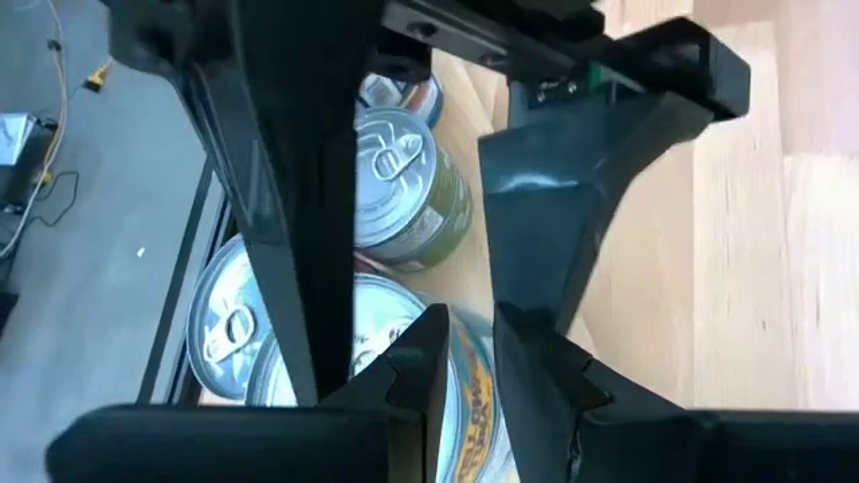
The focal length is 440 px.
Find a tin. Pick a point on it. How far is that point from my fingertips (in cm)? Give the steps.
Where the fingertips would meet: at (473, 322), depth: about 11.0 cm
Tin: at (412, 205), depth: about 22.8 cm
Ahead = object depth - fingertip depth = 22.8 - 11.0 = 11.8 cm
Right of the fingertips: about -2.1 cm
Down from the fingertips: about -4.0 cm
Distance = sqrt(ahead^2 + right^2 + down^2) = sqrt(11.8^2 + (-2.1)^2 + (-4.0)^2) = 12.6 cm
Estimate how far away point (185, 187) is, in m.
1.859
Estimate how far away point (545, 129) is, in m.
0.115
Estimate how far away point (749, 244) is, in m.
0.251
